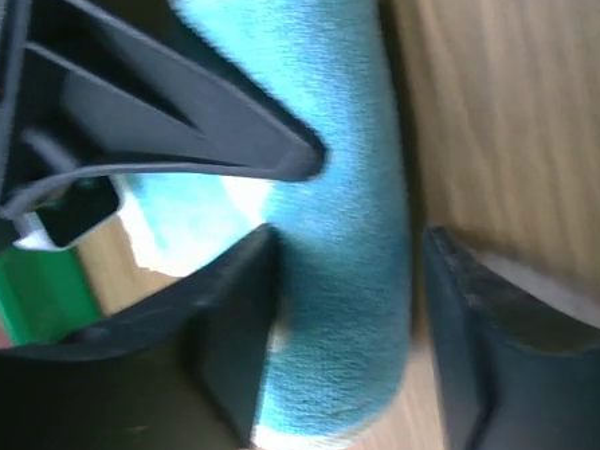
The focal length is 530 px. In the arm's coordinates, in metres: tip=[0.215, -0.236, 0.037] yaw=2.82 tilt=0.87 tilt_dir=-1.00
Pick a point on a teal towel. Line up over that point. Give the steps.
Teal towel: pixel (302, 30)
Spot straight below the gripper: (352, 232)
Offset right in the image ≈ -0.004 m
Offset up in the image ≈ 0.057 m
Image right, in the arm's axes = (cos(yaw), sin(yaw)) = (cos(2.82), sin(2.82)) = (-0.949, 0.316)
Image up, in the arm's axes = (-sin(yaw), cos(yaw)) = (-0.316, -0.949)
Move = offset right × image right + offset up × image up = -0.004 × (-0.949, 0.316) + 0.057 × (-0.316, -0.949) = (-0.014, -0.055) m
Target = tip + move = (0.215, -0.236) + (-0.014, -0.055) = (0.201, -0.291) m
Distance to move = √((-0.014)² + (-0.055)²) = 0.057 m
Lined up before the move (within 0.02 m)? 0.057 ≥ 0.02, so no
